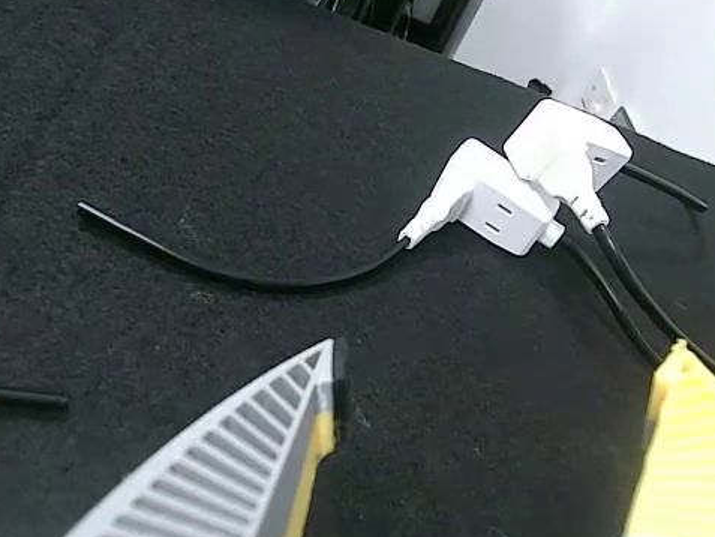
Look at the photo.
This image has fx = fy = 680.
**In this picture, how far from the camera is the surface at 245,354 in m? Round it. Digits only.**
0.22

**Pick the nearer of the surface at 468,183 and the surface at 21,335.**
surface at 21,335

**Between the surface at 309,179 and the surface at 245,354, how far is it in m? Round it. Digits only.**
0.09

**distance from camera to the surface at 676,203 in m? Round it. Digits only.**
0.39

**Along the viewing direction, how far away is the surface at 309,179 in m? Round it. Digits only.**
0.28

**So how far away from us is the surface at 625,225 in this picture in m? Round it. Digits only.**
0.36

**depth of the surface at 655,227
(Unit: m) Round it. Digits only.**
0.37

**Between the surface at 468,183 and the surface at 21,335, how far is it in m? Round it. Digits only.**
0.18

